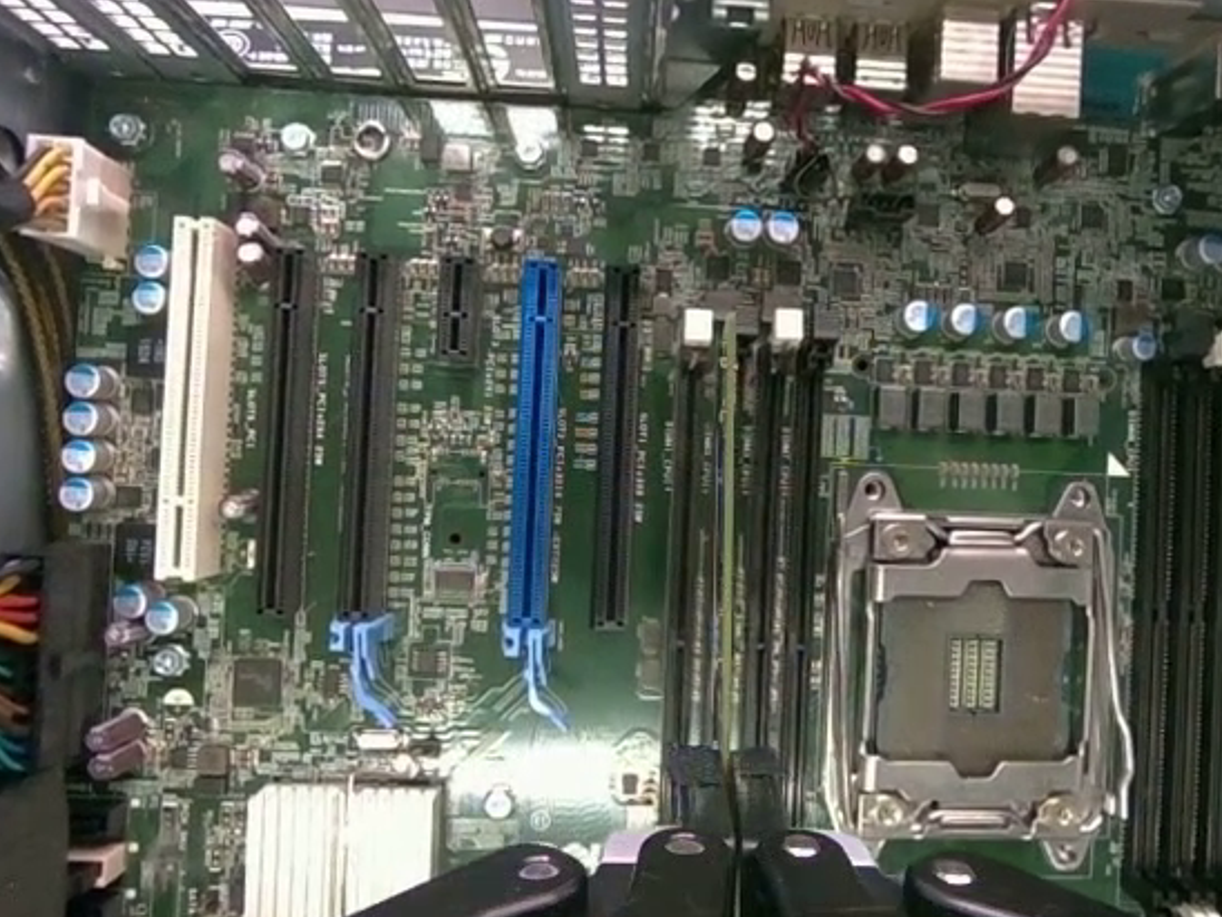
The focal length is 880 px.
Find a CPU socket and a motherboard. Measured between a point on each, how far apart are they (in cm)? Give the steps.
CPU socket: at (977, 721), depth ≈ 23.0 cm
Motherboard: at (551, 454), depth ≈ 22.4 cm
Gap in the image plane ≈ 13.2 cm
Depth gap = 23.0 - 22.4 = 0.6 cm
Straight-line distance = √(gap in the image plane² + depth gap²) = √(13.2² + 0.6²) = 13.2 cm
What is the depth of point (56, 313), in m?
0.21
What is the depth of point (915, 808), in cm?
22.7
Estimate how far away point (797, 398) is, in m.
0.23
